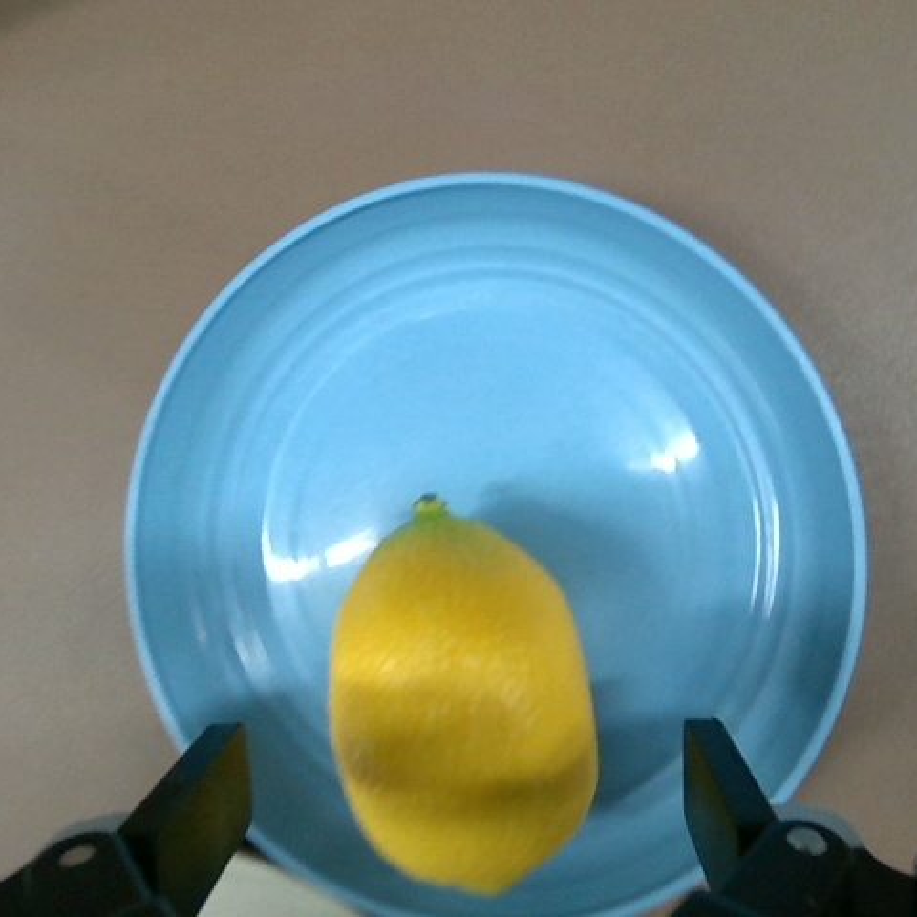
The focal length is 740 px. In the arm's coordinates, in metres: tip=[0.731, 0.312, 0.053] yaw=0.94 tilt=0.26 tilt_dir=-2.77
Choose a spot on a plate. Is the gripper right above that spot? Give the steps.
Plate: pixel (740, 346)
Where the gripper would land: (467, 730)
Gap right in the image ≈ 0.063 m
Gap up in the image ≈ 0.088 m
Image right, in the arm's axes = (cos(yaw), sin(yaw)) = (cos(0.94), sin(0.94)) = (0.590, 0.808)
Image up, in the arm's axes = (-sin(yaw), cos(yaw)) = (-0.808, 0.590)
Move = gap right × image right + gap up × image up = 0.063 × (0.590, 0.808) + 0.088 × (-0.808, 0.590) = (-0.034, 0.103) m
New position = tip + move = (0.731, 0.312) + (-0.034, 0.103) = (0.697, 0.415) m
Distance to move = √((-0.034)² + 0.103²) = 0.108 m
Lined up (within 0.02 m)? 0.108 ≥ 0.02, so no
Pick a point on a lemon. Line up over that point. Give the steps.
Lemon: pixel (463, 702)
Where the gripper would land: (467, 730)
Gap right in the image ≈ 0.004 m
Gap up in the image ≈ 0.010 m
Image right, in the arm's axes = (cos(yaw), sin(yaw)) = (cos(0.94), sin(0.94)) = (0.590, 0.808)
Image up, in the arm's axes = (-sin(yaw), cos(yaw)) = (-0.808, 0.590)
Move = gap right × image right + gap up × image up = 0.004 × (0.590, 0.808) + 0.010 × (-0.808, 0.590) = (-0.006, 0.009) m
New position = tip + move = (0.731, 0.312) + (-0.006, 0.009) = (0.725, 0.321) m
Distance to move = √((-0.006)² + 0.009²) = 0.011 m
Already lined up (within 0.02 m)? 0.011 < 0.02, so yes
